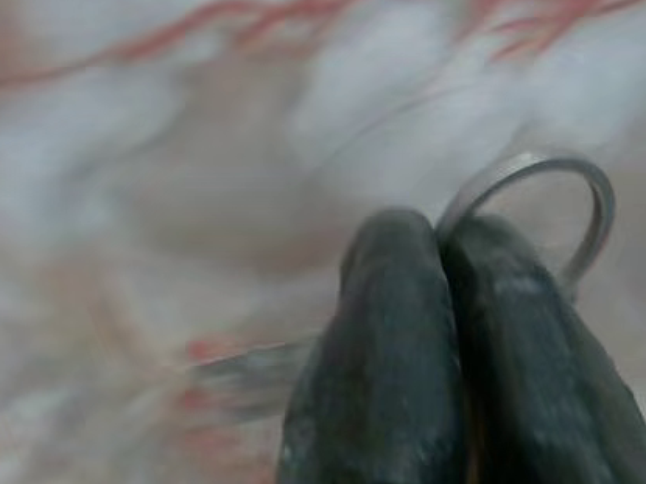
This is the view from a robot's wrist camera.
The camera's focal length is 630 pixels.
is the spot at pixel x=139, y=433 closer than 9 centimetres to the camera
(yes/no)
no
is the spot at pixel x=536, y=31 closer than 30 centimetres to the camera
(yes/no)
yes
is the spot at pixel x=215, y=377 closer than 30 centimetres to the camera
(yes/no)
yes
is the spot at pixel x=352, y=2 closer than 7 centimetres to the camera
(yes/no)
no
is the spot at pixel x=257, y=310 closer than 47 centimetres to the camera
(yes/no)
yes
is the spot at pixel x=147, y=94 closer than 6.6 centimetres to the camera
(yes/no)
no
